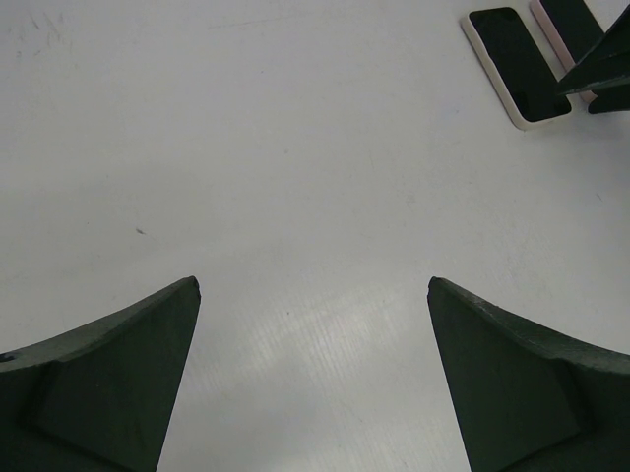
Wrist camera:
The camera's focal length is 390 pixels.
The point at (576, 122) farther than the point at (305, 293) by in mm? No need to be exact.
118

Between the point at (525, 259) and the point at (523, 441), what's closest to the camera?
point at (523, 441)

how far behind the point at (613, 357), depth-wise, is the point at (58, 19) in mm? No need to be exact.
252

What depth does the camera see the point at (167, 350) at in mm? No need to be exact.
118

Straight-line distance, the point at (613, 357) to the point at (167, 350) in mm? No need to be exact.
113

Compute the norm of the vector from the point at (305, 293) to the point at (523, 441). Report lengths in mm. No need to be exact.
225

